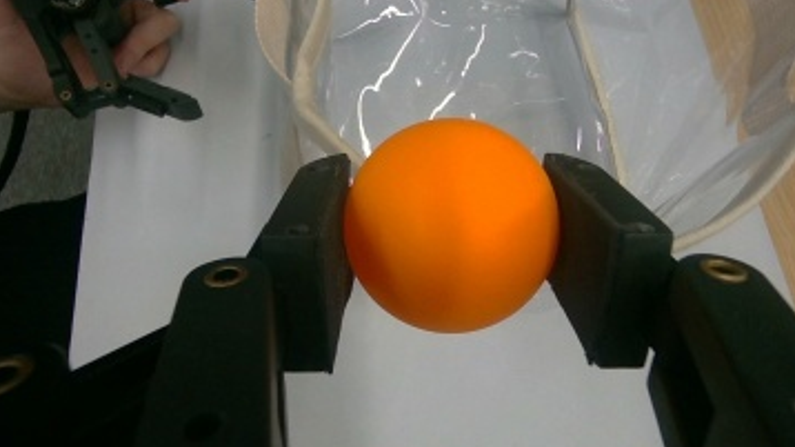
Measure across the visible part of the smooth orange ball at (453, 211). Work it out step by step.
True size ~ 4.3 cm
Opposite edges: (453, 118), (453, 332)
Size in the image = 332 - 118 = 214 px
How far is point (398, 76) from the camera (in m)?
0.389
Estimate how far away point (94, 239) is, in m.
0.342
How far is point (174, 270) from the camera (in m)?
0.336
